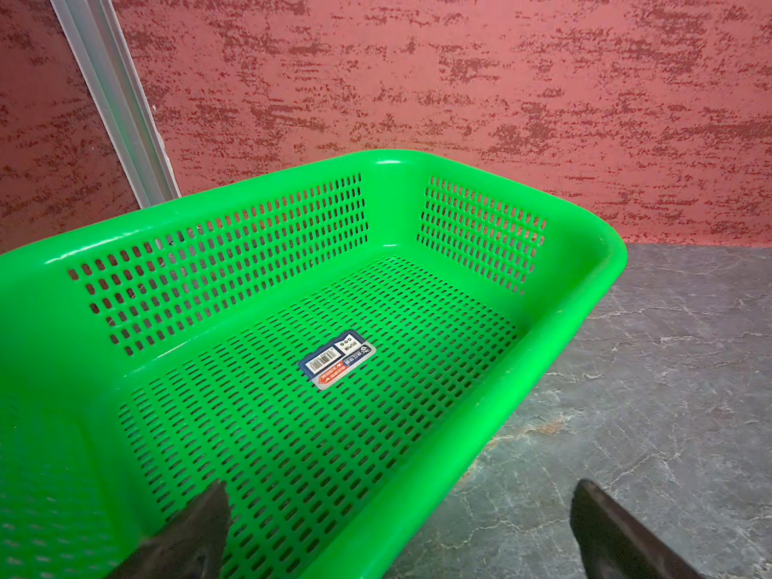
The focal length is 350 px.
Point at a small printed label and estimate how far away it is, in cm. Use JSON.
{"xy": [330, 363], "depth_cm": 26.8}
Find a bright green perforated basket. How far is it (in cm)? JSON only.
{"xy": [112, 384], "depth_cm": 24.2}
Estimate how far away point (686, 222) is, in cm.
45.5
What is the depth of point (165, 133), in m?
0.395
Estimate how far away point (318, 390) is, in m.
0.251
